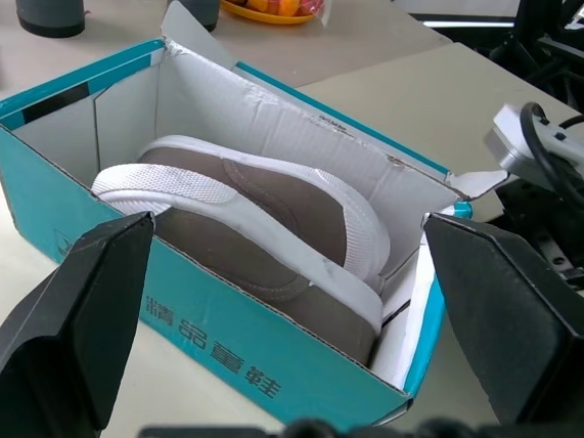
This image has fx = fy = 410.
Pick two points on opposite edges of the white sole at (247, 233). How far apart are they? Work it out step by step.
Physical span: about 14.0 cm
Edges: (109, 167), (377, 295)
Span in pixels = sqrt((377 - 109)^2 + (295 - 167)^2) = 297 px
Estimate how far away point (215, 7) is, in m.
0.446
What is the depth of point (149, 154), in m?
0.224
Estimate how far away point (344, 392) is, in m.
0.150
